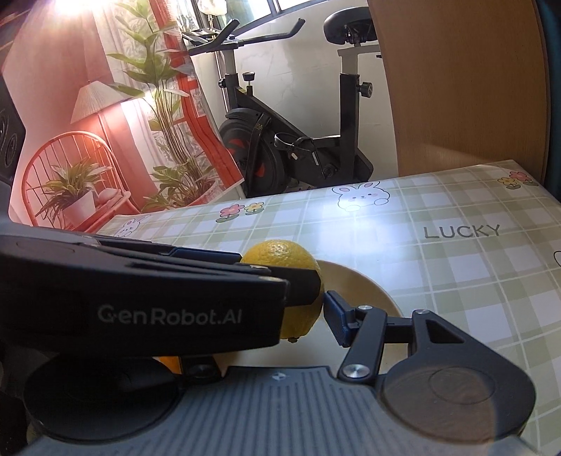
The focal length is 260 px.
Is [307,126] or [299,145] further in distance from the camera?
[307,126]

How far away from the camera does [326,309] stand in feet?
0.407

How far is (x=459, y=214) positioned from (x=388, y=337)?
0.231m

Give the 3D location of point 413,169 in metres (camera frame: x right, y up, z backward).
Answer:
(0.272, 0.125, -0.467)

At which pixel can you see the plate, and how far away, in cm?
(368, 288), 17.6 cm

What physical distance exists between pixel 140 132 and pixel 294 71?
779mm

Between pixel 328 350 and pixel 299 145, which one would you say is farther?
pixel 299 145

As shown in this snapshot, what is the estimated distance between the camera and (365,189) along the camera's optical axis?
35.1 cm

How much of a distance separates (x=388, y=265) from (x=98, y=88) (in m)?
1.051

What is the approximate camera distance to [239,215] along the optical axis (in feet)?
1.265

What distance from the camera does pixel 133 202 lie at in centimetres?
93.3

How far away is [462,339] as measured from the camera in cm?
6.1

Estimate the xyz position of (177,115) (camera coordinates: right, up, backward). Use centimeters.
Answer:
(-44.4, 50.9, -100.6)

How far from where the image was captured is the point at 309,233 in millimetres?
299

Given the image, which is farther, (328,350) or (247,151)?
(247,151)

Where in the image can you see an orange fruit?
(170, 363)

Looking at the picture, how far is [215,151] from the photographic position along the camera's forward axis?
3.785 ft

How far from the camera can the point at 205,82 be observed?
1.213 m

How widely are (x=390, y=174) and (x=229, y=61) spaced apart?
0.913 meters
